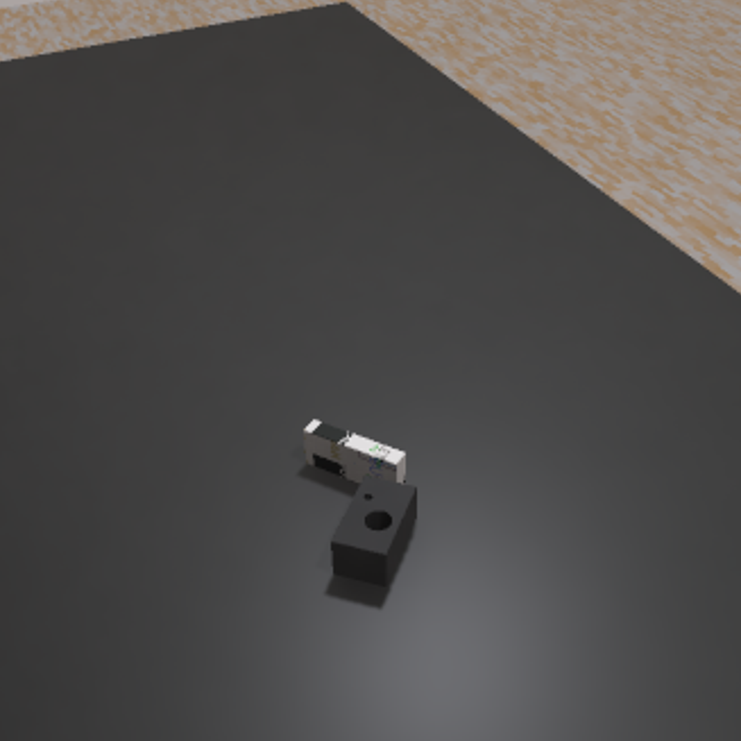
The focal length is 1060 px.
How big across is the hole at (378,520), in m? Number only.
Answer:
0.02
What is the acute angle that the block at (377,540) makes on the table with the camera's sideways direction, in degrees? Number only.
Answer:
71
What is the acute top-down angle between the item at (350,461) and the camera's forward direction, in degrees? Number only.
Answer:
59
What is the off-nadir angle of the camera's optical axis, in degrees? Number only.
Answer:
52
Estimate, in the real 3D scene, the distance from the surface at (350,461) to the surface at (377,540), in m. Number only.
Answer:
0.11
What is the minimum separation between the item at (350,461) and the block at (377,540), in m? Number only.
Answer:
0.02
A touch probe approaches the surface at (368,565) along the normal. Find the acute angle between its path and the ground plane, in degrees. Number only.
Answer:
0
